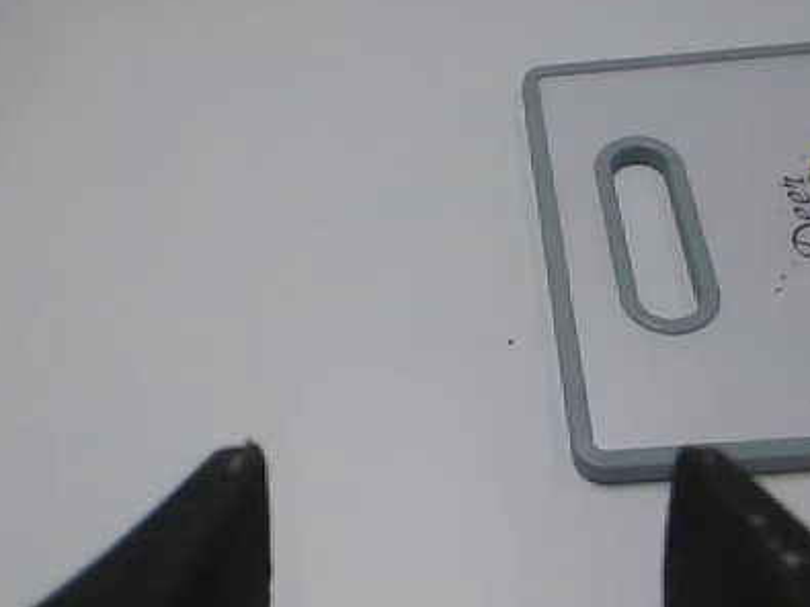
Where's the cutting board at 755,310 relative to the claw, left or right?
right

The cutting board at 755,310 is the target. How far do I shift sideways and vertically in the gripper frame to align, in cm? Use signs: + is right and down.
[11.9, 9.0]

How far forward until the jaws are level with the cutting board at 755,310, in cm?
27.0

